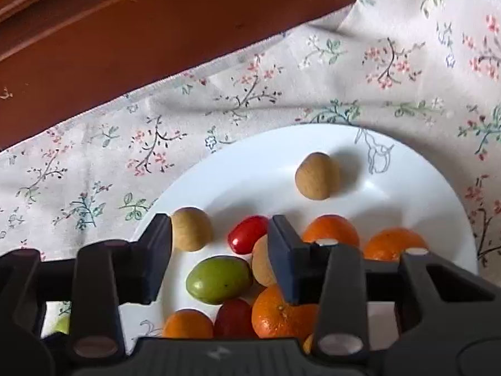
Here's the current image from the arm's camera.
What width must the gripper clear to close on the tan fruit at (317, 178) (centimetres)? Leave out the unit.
2.7
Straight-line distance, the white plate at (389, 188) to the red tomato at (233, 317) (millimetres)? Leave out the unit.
114
